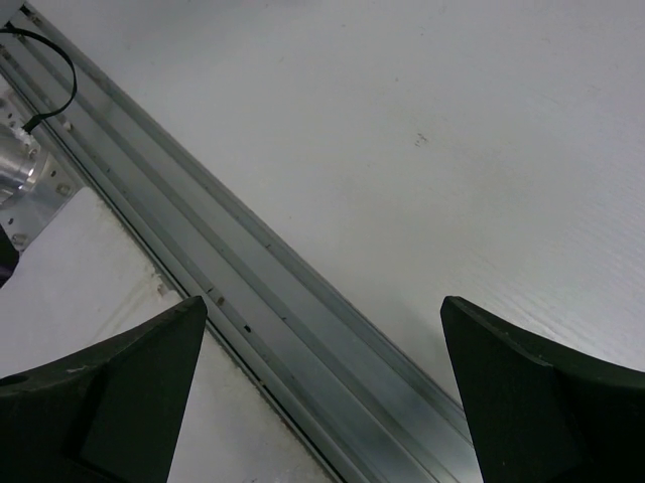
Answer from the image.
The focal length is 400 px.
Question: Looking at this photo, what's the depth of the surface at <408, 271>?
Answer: 24.8 centimetres

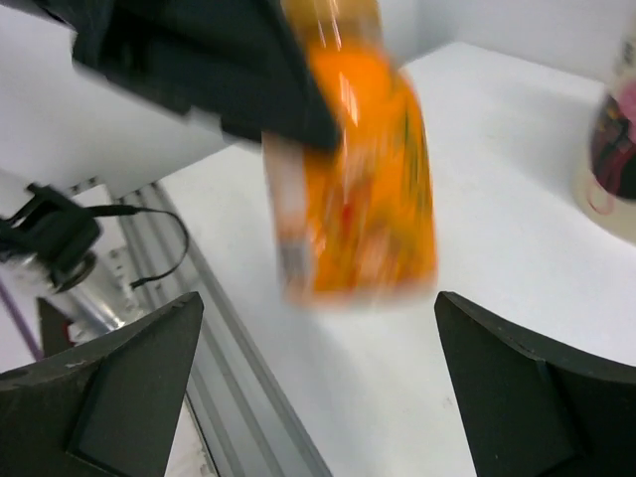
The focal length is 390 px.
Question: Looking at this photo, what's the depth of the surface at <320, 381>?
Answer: 37.0 centimetres

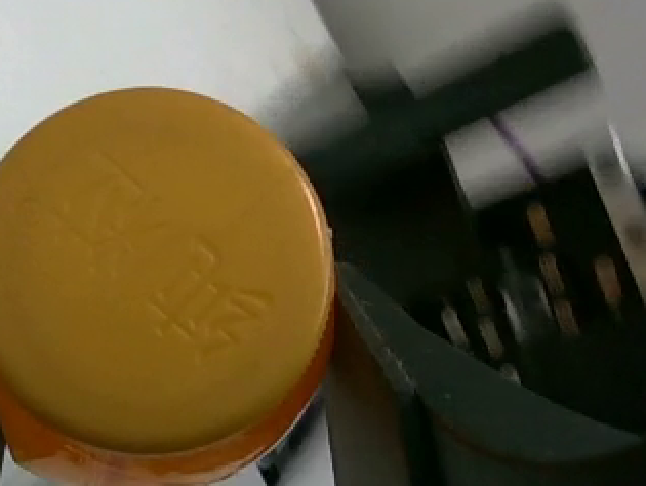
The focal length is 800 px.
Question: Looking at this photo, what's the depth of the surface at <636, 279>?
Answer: 24.8 centimetres

